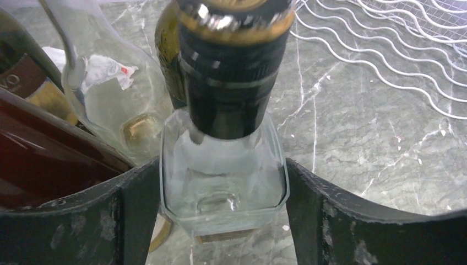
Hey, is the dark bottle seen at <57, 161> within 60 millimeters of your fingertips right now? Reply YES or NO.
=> NO
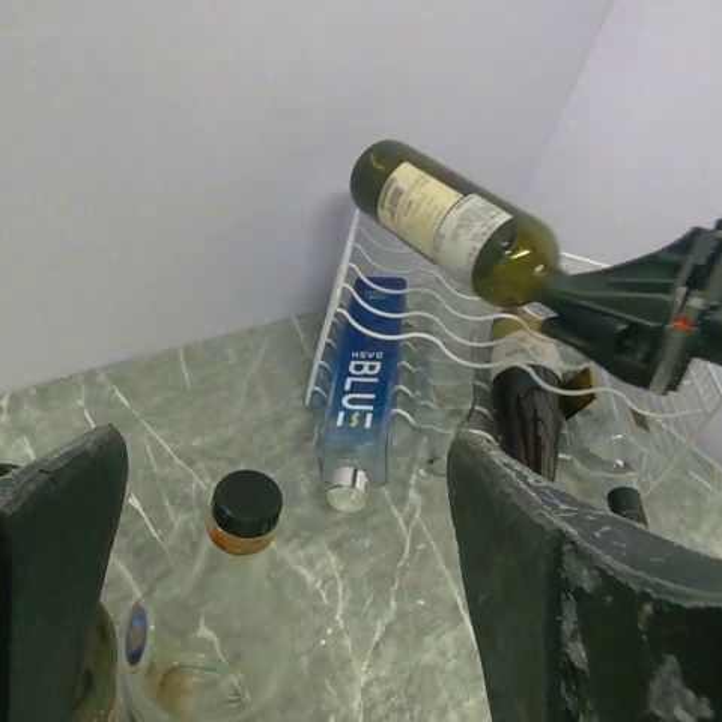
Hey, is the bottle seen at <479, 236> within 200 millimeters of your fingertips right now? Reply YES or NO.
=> NO
